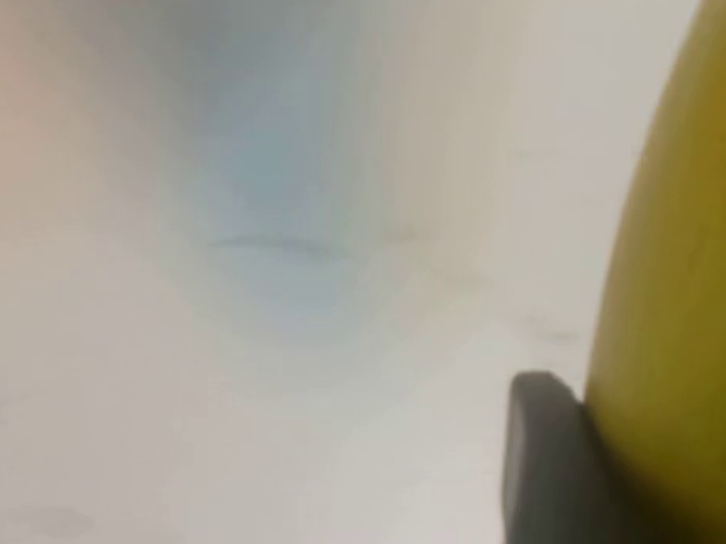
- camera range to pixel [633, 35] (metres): 0.196
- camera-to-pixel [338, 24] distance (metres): 0.185
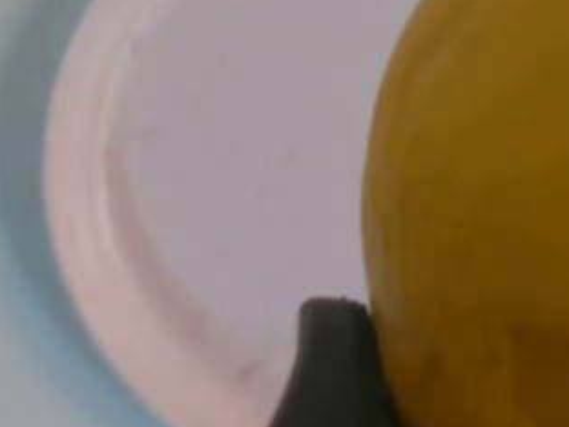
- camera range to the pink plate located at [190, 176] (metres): 0.319
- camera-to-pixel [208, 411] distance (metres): 0.317
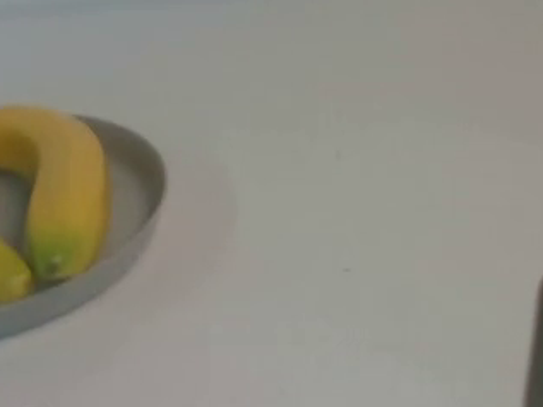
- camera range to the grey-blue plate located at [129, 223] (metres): 0.463
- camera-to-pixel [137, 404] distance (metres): 0.372
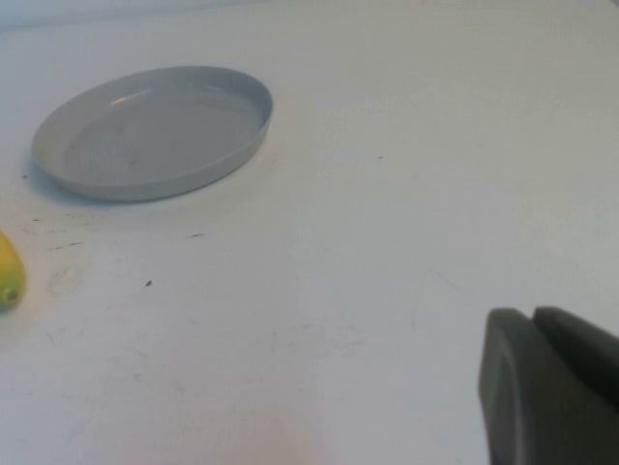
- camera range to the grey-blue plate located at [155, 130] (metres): 0.460
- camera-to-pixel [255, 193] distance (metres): 0.394
